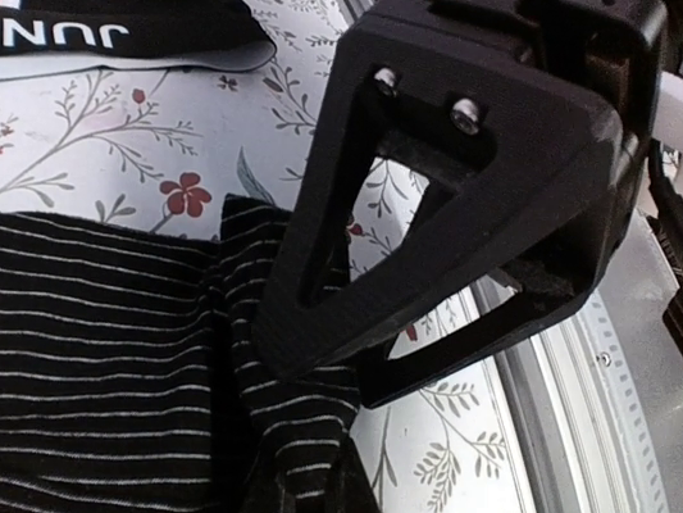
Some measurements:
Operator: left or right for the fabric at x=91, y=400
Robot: left
